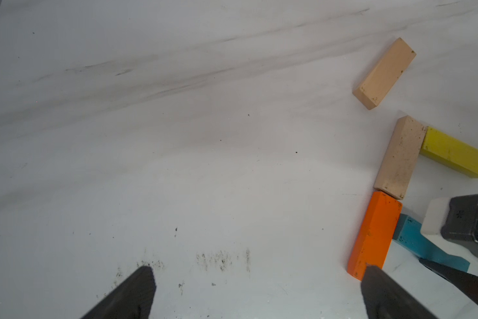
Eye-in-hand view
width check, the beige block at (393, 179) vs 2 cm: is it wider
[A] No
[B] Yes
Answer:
B
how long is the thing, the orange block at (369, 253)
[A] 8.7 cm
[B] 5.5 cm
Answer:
A
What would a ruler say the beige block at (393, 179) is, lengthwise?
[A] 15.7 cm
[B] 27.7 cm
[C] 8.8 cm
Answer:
C
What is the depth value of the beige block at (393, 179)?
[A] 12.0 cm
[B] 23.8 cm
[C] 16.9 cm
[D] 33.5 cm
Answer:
B
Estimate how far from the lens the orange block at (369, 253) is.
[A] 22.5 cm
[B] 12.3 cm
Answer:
A
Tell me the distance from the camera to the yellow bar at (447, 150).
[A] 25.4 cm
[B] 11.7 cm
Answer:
A
